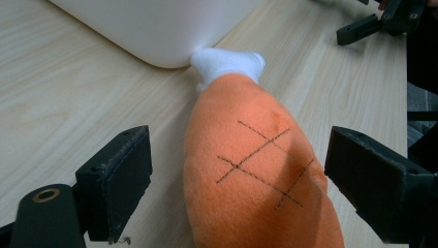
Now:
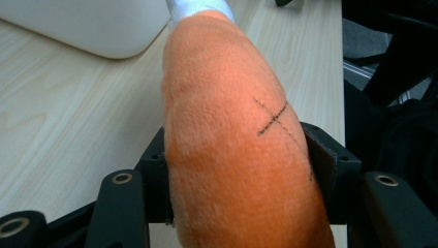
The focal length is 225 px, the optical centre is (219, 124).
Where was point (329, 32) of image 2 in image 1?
[392, 83]
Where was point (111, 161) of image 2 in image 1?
hidden
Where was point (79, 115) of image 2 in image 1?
[103, 123]
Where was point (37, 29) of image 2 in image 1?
[85, 19]
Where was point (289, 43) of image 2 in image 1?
[348, 87]
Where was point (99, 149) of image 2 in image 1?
hidden
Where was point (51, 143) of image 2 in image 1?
[63, 150]
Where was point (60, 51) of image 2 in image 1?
[102, 46]
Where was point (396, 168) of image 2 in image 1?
out of view
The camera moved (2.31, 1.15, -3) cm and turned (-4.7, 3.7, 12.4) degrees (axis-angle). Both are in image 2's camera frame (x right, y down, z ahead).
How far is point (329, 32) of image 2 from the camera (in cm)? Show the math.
In image 1: (392, 83)
Lens distortion: small
Without the rotation = (392, 83) rotated by (4.7, -3.7, -12.4) degrees = (360, 32)
Disparity in x = 360 - 329 = 31 px
Pixels from centre = 360 - 219 = 141 px
Depth = (focal length * move right - pixels from centre * move ahead) / disparity = (225 * 2.31 - 141 * (-3)) / 31 = (519.75 - (-423)) / 31 = 942.75 / 31 = 30.4 cm
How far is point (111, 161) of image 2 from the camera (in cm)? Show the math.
In image 1: hidden, so can't triangulate
Estimated depth: about 15.5 cm
